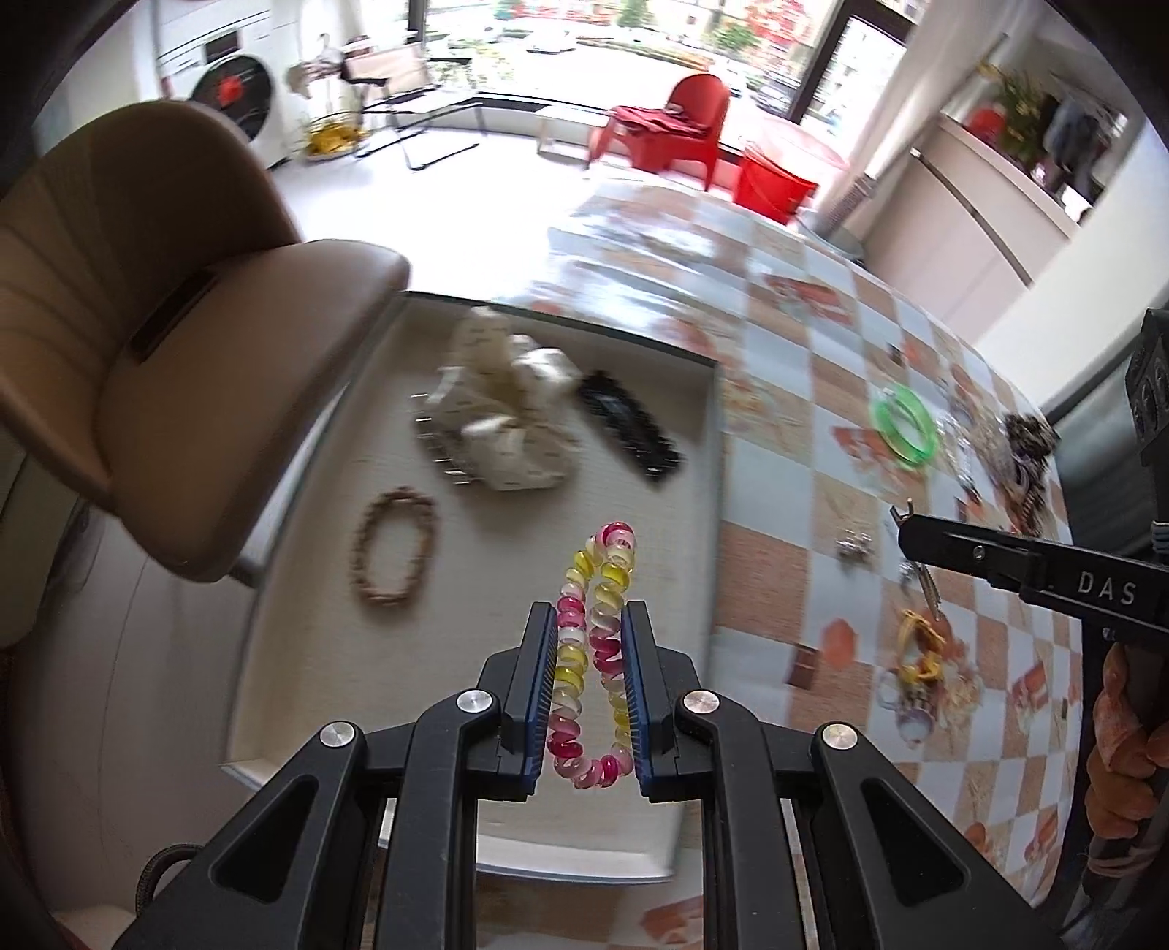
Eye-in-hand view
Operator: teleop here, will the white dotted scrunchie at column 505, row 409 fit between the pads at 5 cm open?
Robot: nope
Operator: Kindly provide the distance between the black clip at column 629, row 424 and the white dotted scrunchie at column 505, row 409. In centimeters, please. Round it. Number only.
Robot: 7
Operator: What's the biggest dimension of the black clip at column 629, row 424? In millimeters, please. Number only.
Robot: 81
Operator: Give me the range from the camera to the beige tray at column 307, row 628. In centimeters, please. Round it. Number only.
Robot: 19
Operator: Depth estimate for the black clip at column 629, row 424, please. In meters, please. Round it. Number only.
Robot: 0.27
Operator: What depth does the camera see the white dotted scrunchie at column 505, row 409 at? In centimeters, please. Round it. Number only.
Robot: 24
